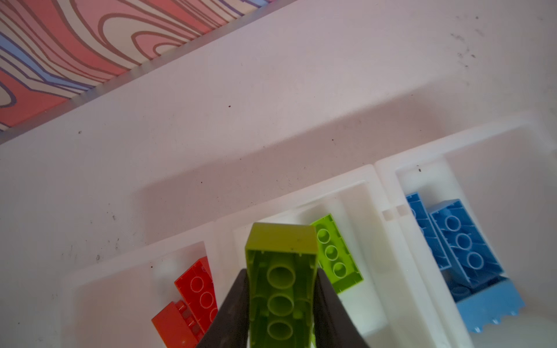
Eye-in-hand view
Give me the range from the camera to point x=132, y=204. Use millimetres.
235 millimetres
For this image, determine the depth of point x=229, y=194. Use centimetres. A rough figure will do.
23 centimetres
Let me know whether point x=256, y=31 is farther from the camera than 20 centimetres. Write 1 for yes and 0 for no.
1
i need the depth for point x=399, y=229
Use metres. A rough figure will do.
0.13 metres
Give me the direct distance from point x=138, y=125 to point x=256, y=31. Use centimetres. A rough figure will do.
20 centimetres
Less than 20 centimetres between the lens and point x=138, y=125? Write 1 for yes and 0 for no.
0
